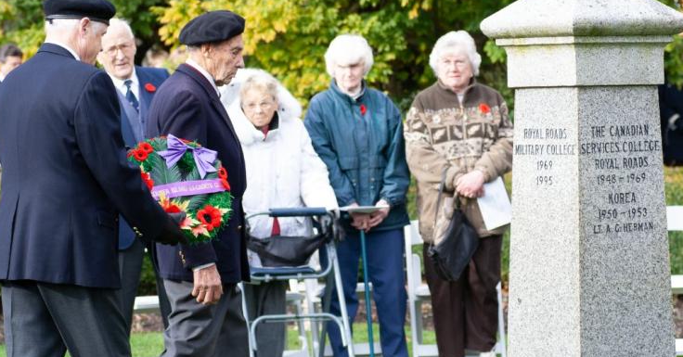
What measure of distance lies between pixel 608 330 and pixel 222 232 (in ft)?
5.84

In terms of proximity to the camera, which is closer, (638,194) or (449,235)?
(638,194)

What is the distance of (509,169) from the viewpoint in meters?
15.1

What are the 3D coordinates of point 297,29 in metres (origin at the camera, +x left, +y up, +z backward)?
(0.42, 1.43, -23.24)

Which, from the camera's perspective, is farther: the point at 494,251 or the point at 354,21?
the point at 354,21

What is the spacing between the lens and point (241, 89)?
1473 cm

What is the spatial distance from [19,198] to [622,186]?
2.73 m

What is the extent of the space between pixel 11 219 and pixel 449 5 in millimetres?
14532

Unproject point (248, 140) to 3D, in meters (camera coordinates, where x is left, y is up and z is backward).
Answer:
(0.56, 0.23, -14.60)

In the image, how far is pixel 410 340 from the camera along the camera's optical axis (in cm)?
1835

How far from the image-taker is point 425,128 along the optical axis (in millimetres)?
15351

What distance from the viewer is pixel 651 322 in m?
10.8

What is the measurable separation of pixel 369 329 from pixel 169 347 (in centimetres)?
428

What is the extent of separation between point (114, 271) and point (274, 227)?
5046 mm

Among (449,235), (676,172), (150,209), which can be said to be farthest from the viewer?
(676,172)

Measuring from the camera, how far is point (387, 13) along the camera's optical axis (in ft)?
78.1

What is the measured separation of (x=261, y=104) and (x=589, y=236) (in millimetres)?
4413

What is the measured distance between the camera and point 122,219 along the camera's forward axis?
13.7 m

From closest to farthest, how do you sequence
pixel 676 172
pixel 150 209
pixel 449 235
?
pixel 150 209, pixel 449 235, pixel 676 172

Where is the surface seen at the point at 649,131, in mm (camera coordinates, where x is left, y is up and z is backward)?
(-1378, 212, -10846)

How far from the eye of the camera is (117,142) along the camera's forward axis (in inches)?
374

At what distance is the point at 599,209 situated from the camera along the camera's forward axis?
1056cm
